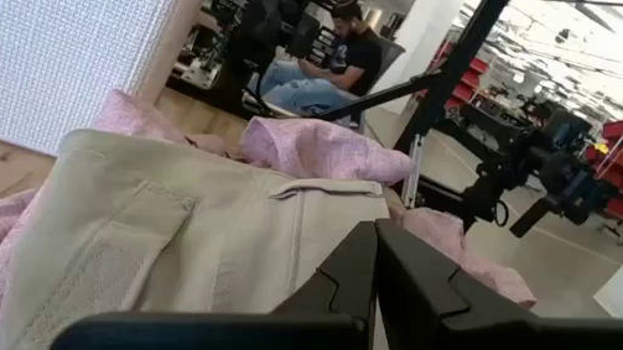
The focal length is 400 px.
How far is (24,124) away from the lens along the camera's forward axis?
0.385 meters

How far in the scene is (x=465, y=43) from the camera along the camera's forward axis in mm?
677

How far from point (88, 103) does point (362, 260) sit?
1.255 feet

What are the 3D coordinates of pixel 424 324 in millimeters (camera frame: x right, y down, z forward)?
(18, 23, 62)

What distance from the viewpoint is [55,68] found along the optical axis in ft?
1.190

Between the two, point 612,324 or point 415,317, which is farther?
point 415,317

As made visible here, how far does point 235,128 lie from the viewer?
2.171 ft

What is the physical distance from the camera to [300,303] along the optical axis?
62 millimetres

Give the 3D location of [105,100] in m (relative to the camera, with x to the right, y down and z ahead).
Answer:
(-0.188, -0.068, 0.374)

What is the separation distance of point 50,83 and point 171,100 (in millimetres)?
268

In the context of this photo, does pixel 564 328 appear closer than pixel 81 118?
Yes

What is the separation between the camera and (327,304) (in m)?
0.061

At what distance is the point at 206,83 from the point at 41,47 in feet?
1.276

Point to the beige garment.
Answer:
(182,238)

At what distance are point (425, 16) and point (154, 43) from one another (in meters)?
3.422

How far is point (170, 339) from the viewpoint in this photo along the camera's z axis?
0.036 m

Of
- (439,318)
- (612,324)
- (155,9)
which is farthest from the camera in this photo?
(155,9)

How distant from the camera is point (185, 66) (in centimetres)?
75.6
